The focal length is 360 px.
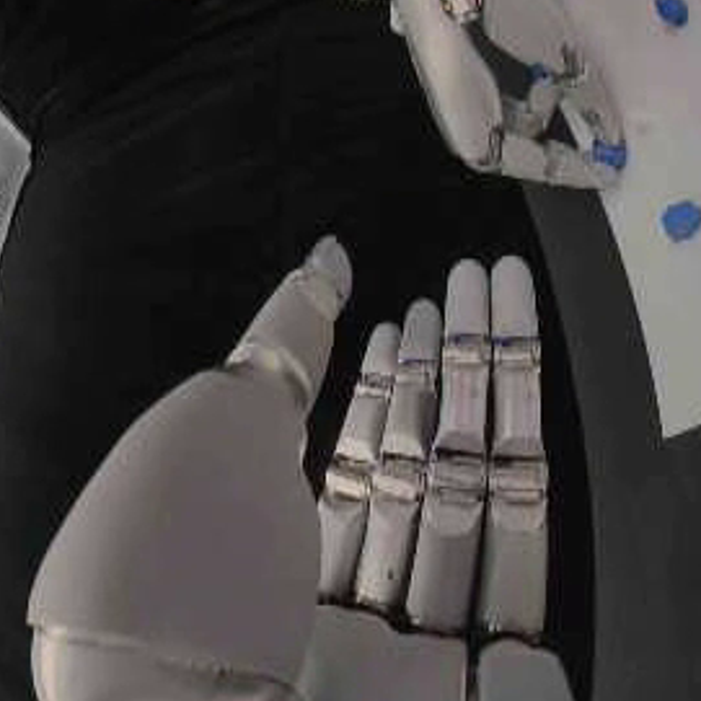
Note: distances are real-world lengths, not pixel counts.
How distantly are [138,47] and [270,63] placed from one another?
2.126ft

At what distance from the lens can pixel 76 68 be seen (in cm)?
102.4

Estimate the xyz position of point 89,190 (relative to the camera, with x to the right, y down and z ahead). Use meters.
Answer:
(-0.899, -0.494, 0.986)

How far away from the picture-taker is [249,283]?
791 mm

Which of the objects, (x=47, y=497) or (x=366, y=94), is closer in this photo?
(x=47, y=497)

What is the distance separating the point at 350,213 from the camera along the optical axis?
80.7cm

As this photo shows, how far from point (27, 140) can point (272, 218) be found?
1.378m

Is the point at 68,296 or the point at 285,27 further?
the point at 285,27

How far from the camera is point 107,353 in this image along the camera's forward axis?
0.773 m

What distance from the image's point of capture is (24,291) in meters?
0.879

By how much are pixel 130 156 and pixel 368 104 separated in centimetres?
80.5

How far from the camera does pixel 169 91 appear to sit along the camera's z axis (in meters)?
1.095

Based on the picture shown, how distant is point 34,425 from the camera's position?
719mm

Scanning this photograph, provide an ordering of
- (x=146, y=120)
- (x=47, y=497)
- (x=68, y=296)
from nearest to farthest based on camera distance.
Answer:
(x=47, y=497) → (x=68, y=296) → (x=146, y=120)

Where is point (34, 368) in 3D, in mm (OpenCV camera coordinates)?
(-939, 18, 777)

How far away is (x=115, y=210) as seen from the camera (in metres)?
0.930

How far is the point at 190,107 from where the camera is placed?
104.0cm

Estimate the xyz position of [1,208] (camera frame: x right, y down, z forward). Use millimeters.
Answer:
(-1412, -545, 954)

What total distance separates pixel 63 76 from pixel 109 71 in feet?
0.689

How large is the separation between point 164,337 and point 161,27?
1161mm

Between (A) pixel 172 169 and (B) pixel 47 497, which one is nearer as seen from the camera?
(B) pixel 47 497

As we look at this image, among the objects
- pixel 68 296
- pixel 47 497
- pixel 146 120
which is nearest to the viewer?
pixel 47 497

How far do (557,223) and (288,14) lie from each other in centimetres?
136.4
